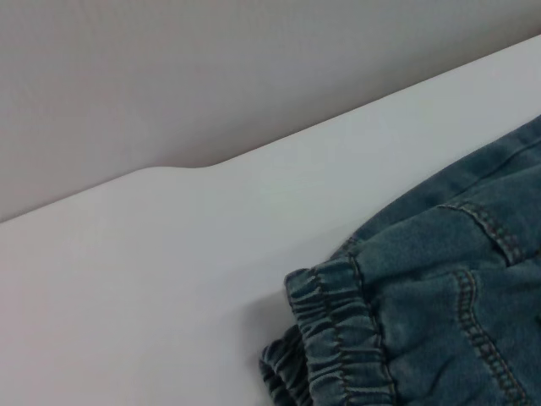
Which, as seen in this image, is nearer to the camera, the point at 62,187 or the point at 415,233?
the point at 415,233

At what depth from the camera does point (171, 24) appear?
1.046 feet

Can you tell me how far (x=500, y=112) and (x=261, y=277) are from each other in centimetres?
21.0

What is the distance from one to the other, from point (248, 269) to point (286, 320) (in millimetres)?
41

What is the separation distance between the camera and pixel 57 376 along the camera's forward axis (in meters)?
0.296

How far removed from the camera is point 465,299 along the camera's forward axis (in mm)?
273

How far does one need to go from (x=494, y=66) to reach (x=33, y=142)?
1.116 ft

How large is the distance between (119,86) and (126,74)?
0.034 ft

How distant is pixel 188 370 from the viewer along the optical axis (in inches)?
11.32

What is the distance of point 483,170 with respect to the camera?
13.27 inches

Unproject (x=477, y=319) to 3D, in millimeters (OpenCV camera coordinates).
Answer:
(114, 61, 281)

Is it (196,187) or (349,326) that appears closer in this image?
(349,326)

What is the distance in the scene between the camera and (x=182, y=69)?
0.347m

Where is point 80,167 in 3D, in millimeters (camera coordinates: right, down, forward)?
(-133, -27, 375)

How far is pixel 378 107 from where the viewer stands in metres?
0.391

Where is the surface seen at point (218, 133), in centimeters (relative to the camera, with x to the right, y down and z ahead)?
(-3.6, -5.6, 40.1)

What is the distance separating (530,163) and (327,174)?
0.426 feet

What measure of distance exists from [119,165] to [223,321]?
0.507ft

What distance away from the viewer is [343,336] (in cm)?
25.9

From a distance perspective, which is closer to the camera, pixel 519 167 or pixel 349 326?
pixel 349 326

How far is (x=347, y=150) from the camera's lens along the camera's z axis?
36.8cm
